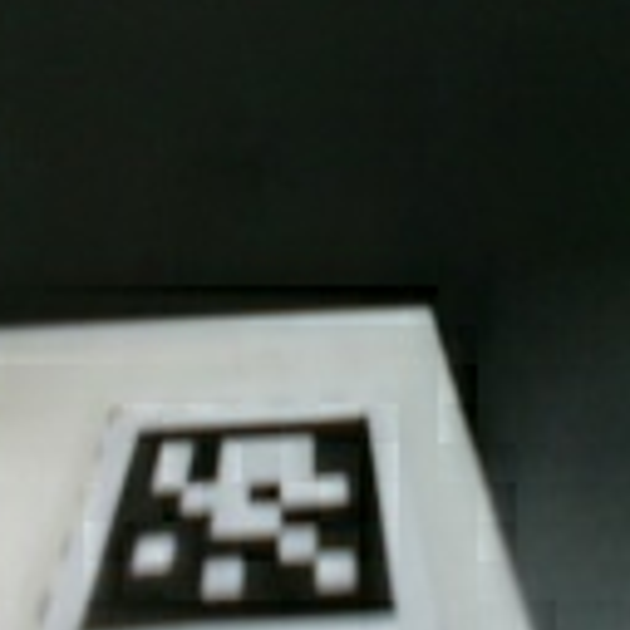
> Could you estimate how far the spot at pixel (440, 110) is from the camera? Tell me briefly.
About 8.8 cm.
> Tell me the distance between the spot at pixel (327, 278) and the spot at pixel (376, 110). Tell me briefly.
I get 1.2 cm.
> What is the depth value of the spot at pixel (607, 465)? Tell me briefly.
About 9.4 cm from the camera.
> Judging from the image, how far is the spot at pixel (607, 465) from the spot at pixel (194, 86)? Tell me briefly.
Roughly 5.6 cm in a straight line.
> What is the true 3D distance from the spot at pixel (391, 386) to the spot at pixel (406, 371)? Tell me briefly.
It comes to 0.3 cm.
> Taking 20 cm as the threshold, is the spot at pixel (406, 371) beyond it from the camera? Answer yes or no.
No.
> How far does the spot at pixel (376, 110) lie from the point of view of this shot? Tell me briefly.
Roughly 8.8 cm from the viewpoint.
